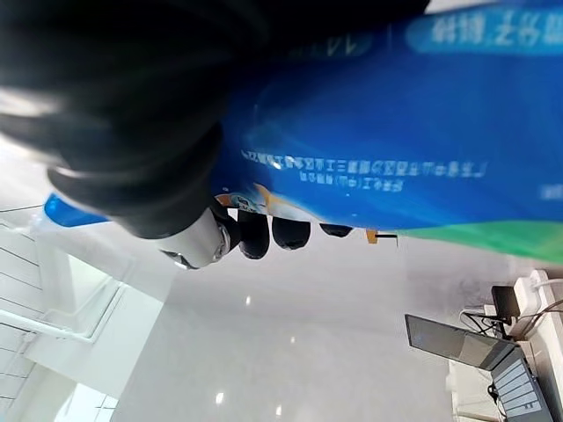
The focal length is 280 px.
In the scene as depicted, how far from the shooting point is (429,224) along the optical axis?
8.2 centimetres

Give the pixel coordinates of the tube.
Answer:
(396, 167)

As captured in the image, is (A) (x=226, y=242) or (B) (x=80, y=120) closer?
(B) (x=80, y=120)

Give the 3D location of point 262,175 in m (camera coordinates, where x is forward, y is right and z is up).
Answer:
(0.087, -0.002, 0.015)

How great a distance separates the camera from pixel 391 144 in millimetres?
68

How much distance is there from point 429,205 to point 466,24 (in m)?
0.043

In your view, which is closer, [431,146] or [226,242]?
[431,146]

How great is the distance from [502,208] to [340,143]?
42 mm

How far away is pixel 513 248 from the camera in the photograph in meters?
0.073

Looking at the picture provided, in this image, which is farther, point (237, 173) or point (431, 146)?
point (237, 173)

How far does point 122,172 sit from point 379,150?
0.062m

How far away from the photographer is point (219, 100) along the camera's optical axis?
0.067 metres

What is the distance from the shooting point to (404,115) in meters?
0.062

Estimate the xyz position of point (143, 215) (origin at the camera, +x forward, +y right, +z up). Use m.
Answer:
(0.072, -0.032, 0.002)

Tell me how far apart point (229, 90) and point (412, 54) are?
41 mm

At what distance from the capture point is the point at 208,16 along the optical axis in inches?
2.07

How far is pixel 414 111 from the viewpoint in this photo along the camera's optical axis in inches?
2.39

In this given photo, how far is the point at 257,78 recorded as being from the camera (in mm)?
69
